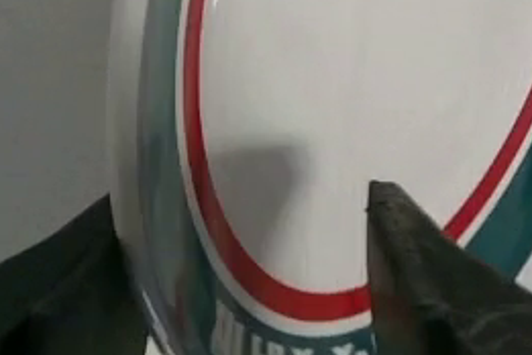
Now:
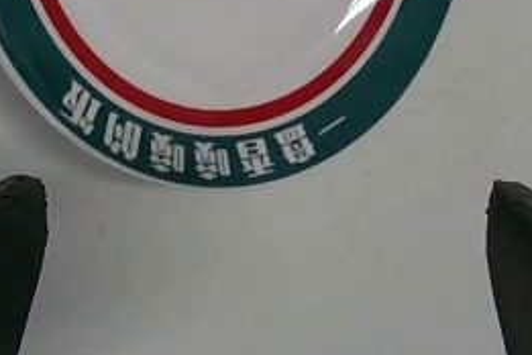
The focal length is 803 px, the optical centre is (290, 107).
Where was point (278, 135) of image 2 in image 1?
hidden
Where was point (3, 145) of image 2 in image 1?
hidden
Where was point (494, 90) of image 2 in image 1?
out of view
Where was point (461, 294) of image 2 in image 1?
out of view
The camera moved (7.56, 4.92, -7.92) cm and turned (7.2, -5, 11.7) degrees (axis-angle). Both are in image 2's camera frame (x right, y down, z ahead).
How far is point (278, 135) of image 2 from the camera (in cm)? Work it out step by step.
In image 1: hidden, so can't triangulate
Estimated depth ≈ 30.2 cm
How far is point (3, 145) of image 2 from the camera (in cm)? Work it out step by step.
In image 1: hidden, so can't triangulate
Estimated depth ≈ 26.8 cm
